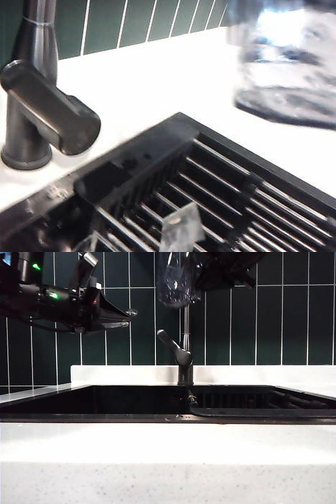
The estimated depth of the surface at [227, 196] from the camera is 45.1cm.
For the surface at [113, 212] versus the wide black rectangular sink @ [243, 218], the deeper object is the wide black rectangular sink @ [243, 218].
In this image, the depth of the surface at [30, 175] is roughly 30.9cm.
